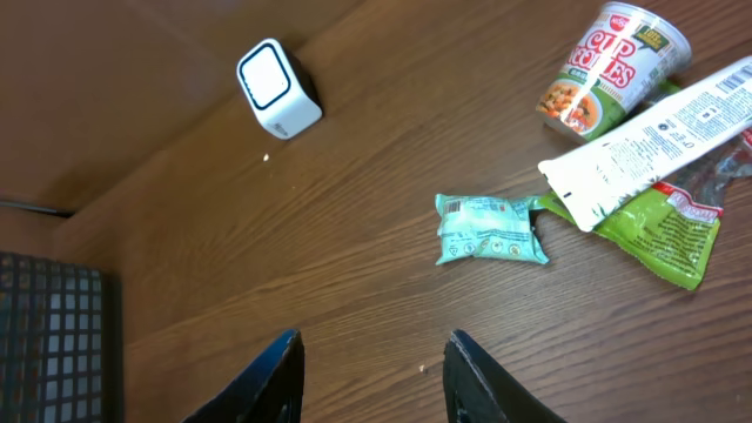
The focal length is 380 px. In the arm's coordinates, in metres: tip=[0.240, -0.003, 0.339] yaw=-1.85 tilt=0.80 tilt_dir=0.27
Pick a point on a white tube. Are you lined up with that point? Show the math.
White tube: at (606, 170)
Going straight down, the gripper lands at: (532, 313)
Gap right in the picture ~ 0.078 m
Gap up in the picture ~ 0.125 m
Picture right, in the arm's axes = (cos(yaw), sin(yaw)) = (cos(-1.85), sin(-1.85)) = (-0.276, -0.961)
Picture up, in the arm's axes = (-sin(yaw), cos(yaw)) = (0.961, -0.276)
Move = gap right * picture right + gap up * picture up = 0.078 * (-0.276, -0.961) + 0.125 * (0.961, -0.276) = (0.099, -0.109) m
New position = tip + move = (0.240, -0.003) + (0.099, -0.109) = (0.339, -0.112) m
Distance to move = sqrt(0.099**2 + (-0.109)**2) = 0.147 m
Lined up (within 0.02 m)? 0.147 >= 0.02, so no
